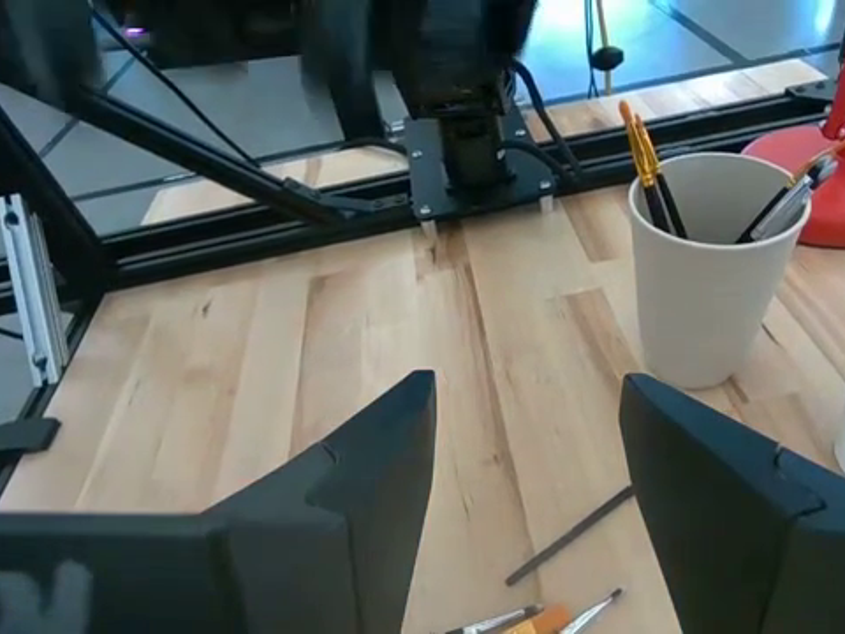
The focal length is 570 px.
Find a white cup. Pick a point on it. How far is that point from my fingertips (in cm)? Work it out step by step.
Where the fingertips would meet: at (538, 419), depth ≈ 10.9 cm
White cup: at (708, 279), depth ≈ 27.9 cm
Ahead = object depth - fingertip depth = 27.9 - 10.9 = 17.0 cm
Right of the fingertips ≈ 10.0 cm
Down from the fingertips ≈ -3.9 cm
Straight-line distance = √(ahead² + right² + down²) = √(17.0² + 10.0² + (-3.9)²) = 20.1 cm
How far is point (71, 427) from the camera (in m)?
0.406
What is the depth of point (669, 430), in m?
0.083
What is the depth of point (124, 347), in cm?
46.2
